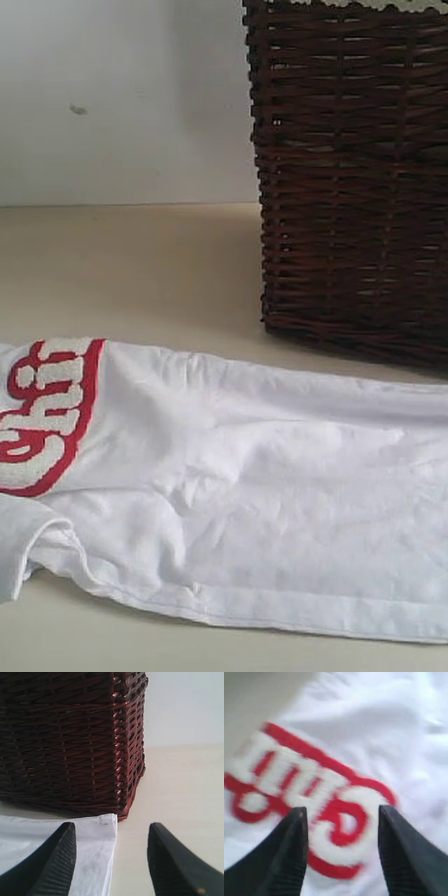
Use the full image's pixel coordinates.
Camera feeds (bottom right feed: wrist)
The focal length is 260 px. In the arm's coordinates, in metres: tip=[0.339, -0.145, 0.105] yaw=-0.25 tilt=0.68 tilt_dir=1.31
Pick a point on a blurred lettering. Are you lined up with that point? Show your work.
Blurred lettering: at (313, 798)
Going straight down, the gripper lands at: (339, 834)
Gap right in the image: about -0.024 m
Gap up in the image: about 0.031 m
Image right, in the arm's axes = (cos(yaw), sin(yaw)) = (cos(-0.25), sin(-0.25)) = (0.969, -0.247)
Image up, in the arm's axes = (-sin(yaw), cos(yaw)) = (0.247, 0.969)
Move = gap right * image right + gap up * image up = -0.024 * (0.969, -0.247) + 0.031 * (0.247, 0.969) = (-0.016, 0.036) m
Target = tip + move = (0.339, -0.145) + (-0.016, 0.036) = (0.323, -0.109) m
Length of the move = sqrt((-0.016)^2 + 0.036^2) = 0.039 m
Lined up (within 0.02 m)? 0.039 >= 0.02, so no
